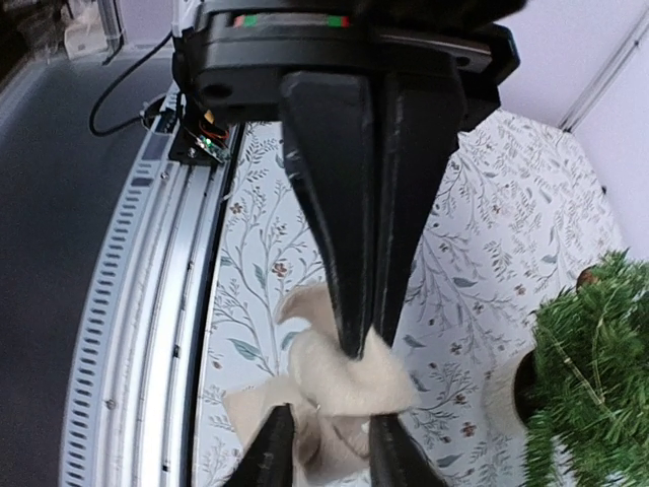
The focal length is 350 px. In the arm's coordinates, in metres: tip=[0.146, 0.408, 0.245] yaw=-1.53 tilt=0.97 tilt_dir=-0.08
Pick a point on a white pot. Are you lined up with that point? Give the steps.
White pot: pixel (499, 401)
Where the gripper would land if lowered straight down: (330, 418)
Error right in the picture ~ 0.205 m
Error up in the picture ~ 0.004 m
Picture right, in the arm's axes = (cos(yaw), sin(yaw)) = (cos(-1.53), sin(-1.53)) = (0.041, -0.999)
Picture up, in the arm's axes = (-sin(yaw), cos(yaw)) = (0.999, 0.041)
Move = error right * picture right + error up * picture up = 0.205 * (0.041, -0.999) + 0.004 * (0.999, 0.041) = (0.012, -0.205) m
New position = tip + move = (0.146, 0.408) + (0.012, -0.205) = (0.158, 0.203) m
Length of the move = sqrt(0.012**2 + (-0.205)**2) = 0.205 m
Lined up (within 0.02 m)? 0.205 >= 0.02, so no
